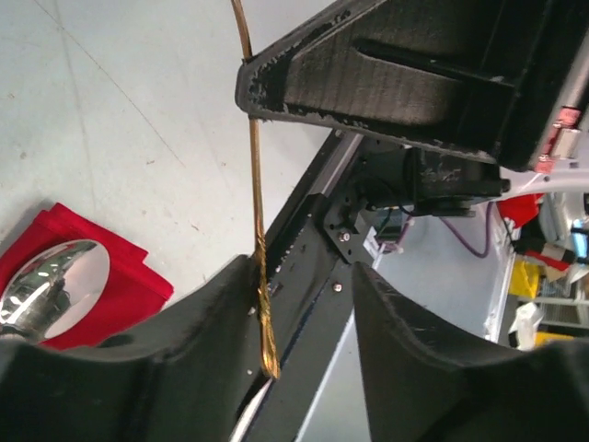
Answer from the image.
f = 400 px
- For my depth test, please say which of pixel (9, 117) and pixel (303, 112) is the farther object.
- pixel (9, 117)
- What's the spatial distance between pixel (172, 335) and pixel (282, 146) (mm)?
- 316 millimeters
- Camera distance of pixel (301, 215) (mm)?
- 395 millimeters
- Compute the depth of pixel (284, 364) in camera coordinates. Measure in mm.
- 359 millimeters
